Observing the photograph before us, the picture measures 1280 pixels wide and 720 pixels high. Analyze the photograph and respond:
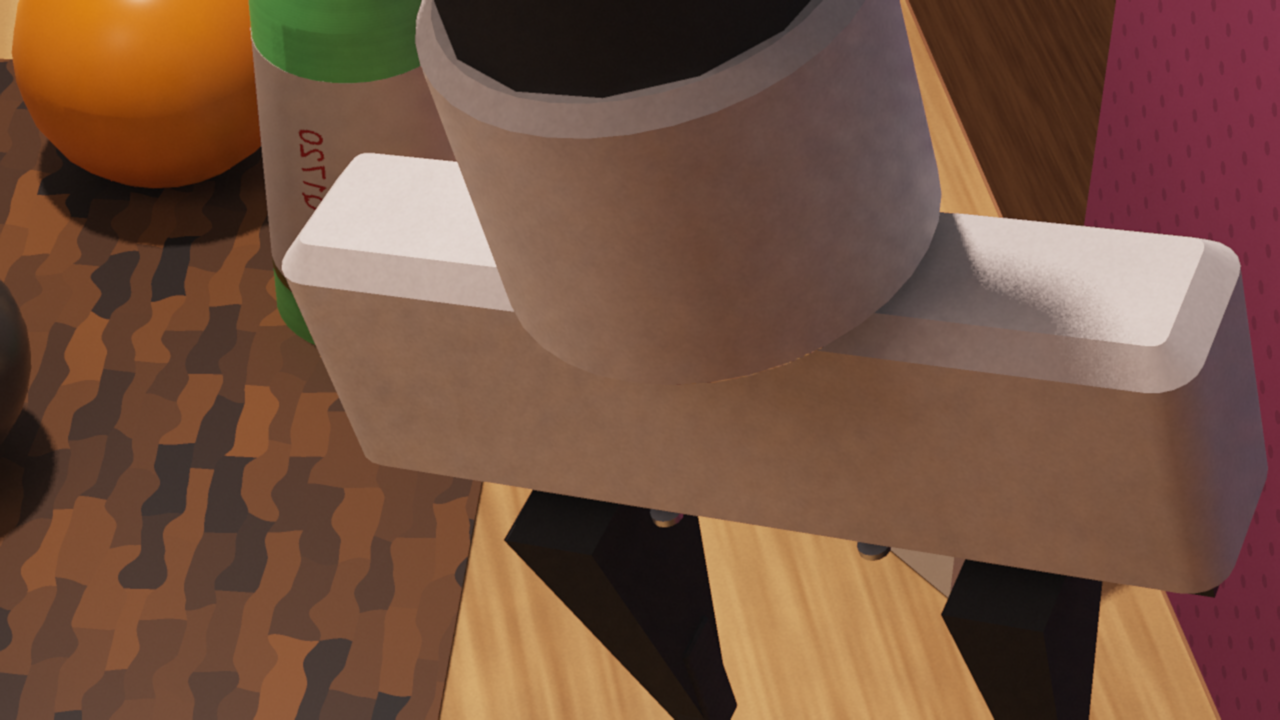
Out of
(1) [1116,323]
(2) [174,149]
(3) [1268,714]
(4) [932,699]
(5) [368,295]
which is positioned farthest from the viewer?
(3) [1268,714]

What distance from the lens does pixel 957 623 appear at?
16.17 inches

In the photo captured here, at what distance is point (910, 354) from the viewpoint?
377mm

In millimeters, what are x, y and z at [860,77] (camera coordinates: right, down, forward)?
(28, -35, 355)

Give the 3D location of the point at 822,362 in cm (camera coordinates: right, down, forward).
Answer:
(2.5, 0.0, 38.4)

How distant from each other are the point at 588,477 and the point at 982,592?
0.201ft

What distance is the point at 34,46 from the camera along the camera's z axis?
798 mm

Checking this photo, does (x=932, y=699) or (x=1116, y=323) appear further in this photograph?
(x=932, y=699)

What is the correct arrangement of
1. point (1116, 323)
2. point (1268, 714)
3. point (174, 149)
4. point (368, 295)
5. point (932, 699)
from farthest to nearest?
point (1268, 714)
point (174, 149)
point (932, 699)
point (368, 295)
point (1116, 323)

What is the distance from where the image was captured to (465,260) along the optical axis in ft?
1.340

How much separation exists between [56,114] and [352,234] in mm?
404

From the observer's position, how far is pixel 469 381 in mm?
421

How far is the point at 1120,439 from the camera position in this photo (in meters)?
0.371

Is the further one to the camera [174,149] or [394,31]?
[174,149]

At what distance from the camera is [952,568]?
707 mm

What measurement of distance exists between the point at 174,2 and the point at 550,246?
44.9 cm

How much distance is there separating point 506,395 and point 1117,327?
98 millimetres

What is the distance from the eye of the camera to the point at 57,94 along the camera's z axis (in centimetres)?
79.6

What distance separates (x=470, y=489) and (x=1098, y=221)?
0.588m

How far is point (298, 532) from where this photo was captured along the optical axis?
2.390 feet

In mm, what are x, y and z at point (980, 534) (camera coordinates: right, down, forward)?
(48, 24, 397)

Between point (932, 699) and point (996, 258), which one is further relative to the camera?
point (932, 699)

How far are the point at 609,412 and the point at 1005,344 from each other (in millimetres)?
67
